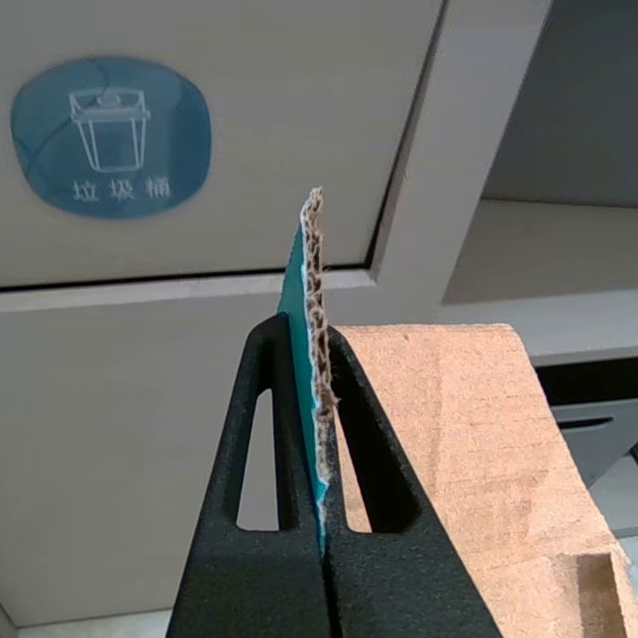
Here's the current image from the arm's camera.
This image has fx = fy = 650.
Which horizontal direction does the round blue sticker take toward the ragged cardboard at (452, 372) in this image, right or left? Right.
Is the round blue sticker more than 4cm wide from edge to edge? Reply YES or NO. YES.
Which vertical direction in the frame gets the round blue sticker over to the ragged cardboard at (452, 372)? Down.
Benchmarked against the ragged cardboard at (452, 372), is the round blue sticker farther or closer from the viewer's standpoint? Farther.
